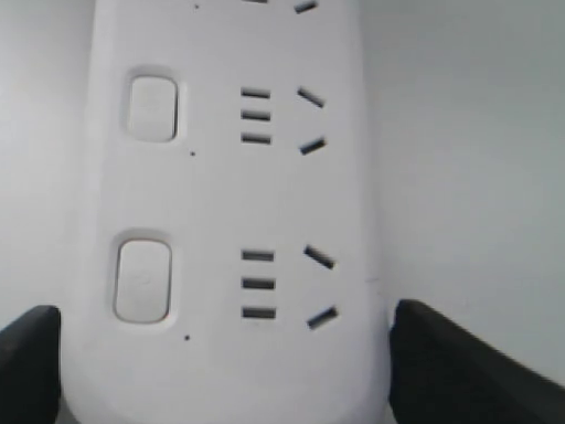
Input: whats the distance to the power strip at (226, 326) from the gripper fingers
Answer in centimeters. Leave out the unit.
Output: 1.0
